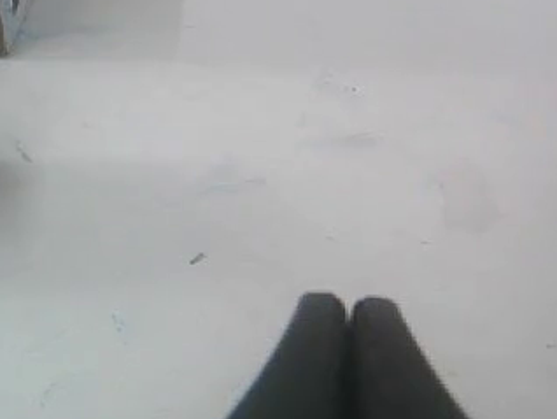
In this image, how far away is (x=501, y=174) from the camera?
40.6 cm

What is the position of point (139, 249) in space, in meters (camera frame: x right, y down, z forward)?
(-0.056, 0.016, 0.358)

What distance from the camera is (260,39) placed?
48.8cm

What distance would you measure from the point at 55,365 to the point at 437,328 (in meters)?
0.139

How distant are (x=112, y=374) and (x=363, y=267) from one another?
0.106 m

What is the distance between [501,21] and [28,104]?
0.283 metres

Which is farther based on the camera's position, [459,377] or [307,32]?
[307,32]

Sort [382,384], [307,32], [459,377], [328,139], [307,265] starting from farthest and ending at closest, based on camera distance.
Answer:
[307,32] → [328,139] → [307,265] → [459,377] → [382,384]

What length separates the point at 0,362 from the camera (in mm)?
316

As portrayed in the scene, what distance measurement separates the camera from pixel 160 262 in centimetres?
35.4

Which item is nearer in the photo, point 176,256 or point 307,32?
point 176,256

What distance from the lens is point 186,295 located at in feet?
1.118

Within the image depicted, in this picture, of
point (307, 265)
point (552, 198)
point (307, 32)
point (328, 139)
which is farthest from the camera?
point (307, 32)

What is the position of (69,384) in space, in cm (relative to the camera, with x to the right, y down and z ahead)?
(-7.1, 5.9, 30.9)

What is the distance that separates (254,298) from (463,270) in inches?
3.45

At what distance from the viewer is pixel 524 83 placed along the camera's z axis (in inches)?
18.46

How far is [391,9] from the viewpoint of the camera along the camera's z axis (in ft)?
1.719

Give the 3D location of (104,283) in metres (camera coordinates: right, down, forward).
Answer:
(-0.067, 0.028, 0.345)

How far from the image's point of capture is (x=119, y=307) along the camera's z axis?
335 millimetres

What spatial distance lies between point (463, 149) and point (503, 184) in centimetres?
3.0

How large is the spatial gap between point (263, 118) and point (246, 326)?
13.4 cm

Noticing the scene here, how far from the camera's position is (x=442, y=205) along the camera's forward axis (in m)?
0.387

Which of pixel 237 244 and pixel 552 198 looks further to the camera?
pixel 552 198
